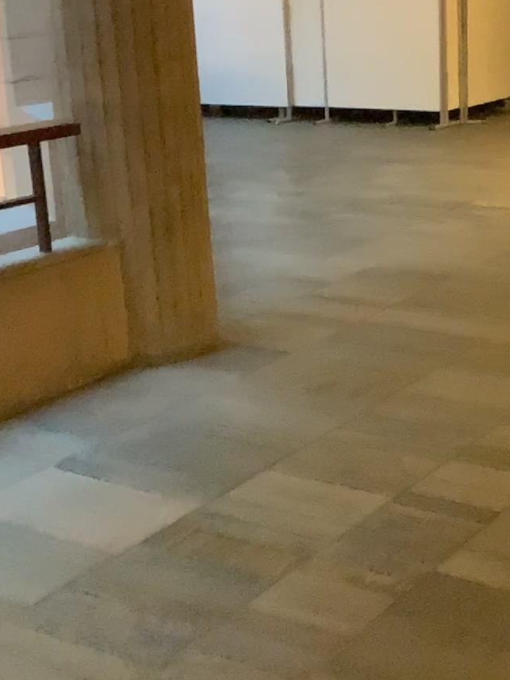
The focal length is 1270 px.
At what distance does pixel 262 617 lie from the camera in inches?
116

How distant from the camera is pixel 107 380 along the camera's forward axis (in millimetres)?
4688

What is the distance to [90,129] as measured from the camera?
182 inches

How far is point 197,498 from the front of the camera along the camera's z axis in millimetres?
3633

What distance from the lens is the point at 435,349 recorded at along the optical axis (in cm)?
472

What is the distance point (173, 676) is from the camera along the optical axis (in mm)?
2722

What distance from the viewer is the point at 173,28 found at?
15.3 feet

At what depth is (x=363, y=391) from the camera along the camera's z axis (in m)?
4.37

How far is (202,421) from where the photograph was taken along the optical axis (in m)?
4.21
